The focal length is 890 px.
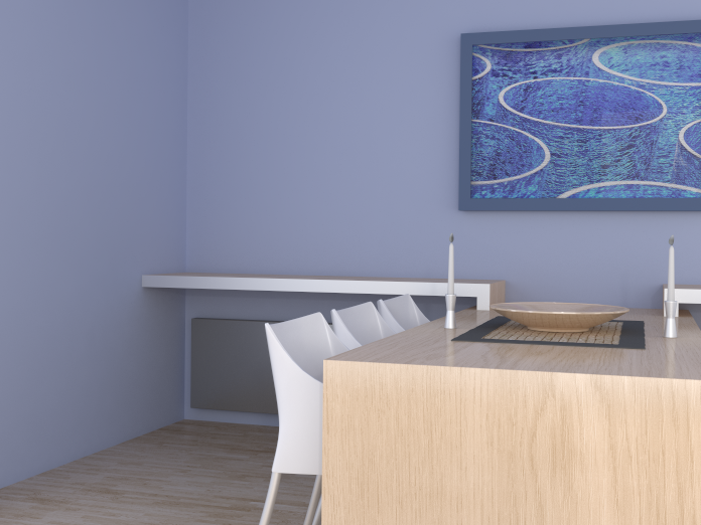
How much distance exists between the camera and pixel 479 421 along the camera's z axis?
7.32ft

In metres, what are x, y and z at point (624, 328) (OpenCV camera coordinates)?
(1.01, 0.24, 3.26)

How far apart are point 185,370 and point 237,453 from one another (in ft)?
3.07

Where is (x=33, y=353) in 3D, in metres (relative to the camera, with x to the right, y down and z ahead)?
(-1.36, 0.39, 3.89)

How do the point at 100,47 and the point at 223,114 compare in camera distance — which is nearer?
the point at 100,47

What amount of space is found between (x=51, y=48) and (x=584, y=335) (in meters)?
2.60

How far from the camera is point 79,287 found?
13.7 ft

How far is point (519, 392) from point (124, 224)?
2838mm

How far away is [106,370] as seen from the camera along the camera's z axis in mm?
4401

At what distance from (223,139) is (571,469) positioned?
3350mm

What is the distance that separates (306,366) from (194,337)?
7.32 feet

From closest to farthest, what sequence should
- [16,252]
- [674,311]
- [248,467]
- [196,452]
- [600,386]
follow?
[600,386], [674,311], [16,252], [248,467], [196,452]

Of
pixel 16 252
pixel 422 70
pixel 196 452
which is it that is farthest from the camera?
pixel 422 70

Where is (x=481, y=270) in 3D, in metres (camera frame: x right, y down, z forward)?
(0.68, 0.04, 4.58)

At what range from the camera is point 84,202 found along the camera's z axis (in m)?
4.20

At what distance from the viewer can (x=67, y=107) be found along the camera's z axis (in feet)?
13.3

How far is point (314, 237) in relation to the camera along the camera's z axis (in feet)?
16.0

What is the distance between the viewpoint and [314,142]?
4.85 m

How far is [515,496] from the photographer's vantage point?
2209 mm

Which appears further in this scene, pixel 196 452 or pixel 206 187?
pixel 206 187

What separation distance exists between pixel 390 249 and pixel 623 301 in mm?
1219

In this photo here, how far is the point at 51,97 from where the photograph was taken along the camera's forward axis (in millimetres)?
3958
